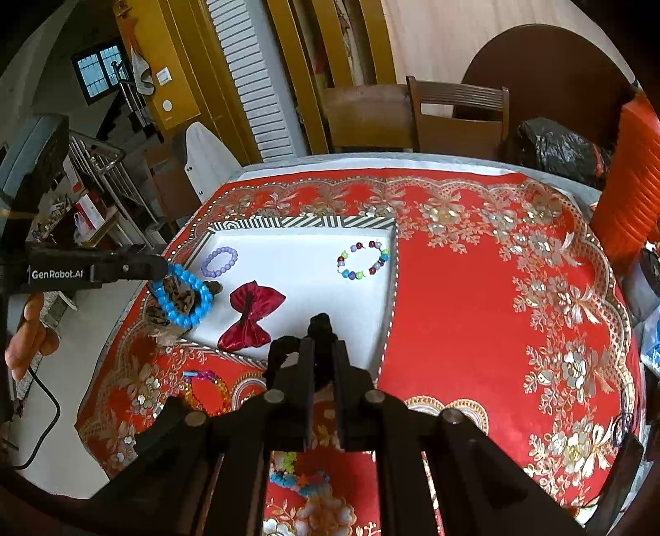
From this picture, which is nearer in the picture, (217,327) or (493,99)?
(217,327)

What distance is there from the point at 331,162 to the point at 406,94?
0.515 metres

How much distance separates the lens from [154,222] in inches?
80.35

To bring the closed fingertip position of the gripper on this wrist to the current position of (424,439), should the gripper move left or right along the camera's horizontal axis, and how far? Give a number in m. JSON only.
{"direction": "right", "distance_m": 0.032}

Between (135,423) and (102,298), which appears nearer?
(135,423)

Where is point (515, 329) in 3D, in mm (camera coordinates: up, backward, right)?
(-56, -227, 231)

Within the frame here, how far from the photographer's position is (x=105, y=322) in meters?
1.578

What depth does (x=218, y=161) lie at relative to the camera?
35.27 inches

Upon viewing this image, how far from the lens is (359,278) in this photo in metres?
0.321

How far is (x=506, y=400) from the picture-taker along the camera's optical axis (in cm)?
18.3

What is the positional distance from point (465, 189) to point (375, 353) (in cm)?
37.0

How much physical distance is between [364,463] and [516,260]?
329 mm

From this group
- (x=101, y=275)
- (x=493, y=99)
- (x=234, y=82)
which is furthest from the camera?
(x=234, y=82)

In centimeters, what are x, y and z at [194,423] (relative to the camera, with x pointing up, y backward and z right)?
(-4.5, -6.4, -3.9)

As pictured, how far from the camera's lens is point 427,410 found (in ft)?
0.673

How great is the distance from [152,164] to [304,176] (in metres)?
0.916

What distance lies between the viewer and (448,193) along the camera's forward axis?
406 mm

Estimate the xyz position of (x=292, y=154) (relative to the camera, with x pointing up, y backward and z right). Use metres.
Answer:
(0.623, -1.124, -0.130)

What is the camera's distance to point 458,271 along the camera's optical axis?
0.298m

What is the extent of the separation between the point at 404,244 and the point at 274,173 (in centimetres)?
41.0

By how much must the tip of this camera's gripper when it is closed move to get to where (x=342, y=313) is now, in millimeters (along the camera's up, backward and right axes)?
(-1, -167, 27)

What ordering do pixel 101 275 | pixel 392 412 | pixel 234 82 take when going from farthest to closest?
pixel 234 82, pixel 101 275, pixel 392 412

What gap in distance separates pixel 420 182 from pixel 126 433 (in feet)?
2.190

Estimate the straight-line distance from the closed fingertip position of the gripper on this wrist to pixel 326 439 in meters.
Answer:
0.141

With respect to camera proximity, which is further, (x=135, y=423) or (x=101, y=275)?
(x=135, y=423)

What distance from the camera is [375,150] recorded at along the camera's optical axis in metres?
0.942

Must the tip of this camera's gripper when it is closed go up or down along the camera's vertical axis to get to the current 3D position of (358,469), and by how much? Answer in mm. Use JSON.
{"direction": "down", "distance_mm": 136}
